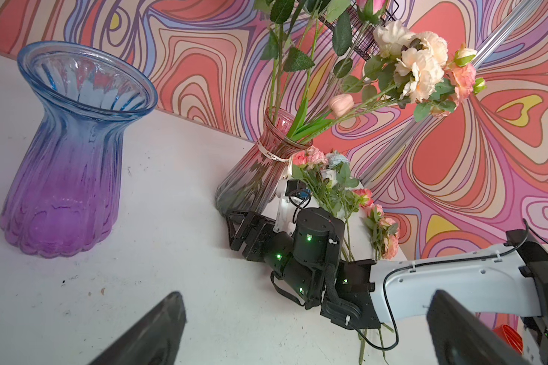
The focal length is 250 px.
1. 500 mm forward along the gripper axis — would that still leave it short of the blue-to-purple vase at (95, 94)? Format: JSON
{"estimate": false}
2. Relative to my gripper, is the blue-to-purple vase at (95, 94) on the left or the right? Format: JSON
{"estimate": "left"}
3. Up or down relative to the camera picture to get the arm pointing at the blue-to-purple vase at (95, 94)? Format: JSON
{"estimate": "up"}
